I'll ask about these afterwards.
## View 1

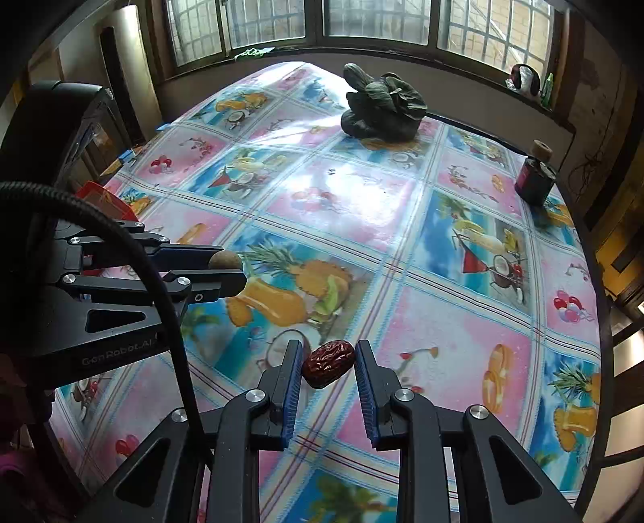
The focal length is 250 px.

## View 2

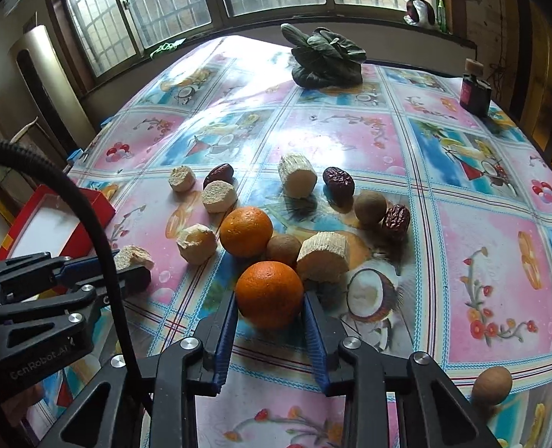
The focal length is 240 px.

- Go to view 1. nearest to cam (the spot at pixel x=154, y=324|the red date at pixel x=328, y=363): spot at pixel x=154, y=324
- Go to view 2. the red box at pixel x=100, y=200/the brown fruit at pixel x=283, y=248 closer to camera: brown fruit
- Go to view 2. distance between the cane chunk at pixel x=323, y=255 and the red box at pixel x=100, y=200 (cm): 22
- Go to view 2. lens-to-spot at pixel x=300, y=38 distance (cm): 33
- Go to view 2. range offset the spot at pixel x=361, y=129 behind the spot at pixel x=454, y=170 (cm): 6
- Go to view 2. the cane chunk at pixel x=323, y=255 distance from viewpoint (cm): 12
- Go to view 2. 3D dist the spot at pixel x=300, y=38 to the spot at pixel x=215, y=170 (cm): 33
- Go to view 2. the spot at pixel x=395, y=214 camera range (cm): 14
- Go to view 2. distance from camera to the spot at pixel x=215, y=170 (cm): 20
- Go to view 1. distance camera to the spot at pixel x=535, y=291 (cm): 18
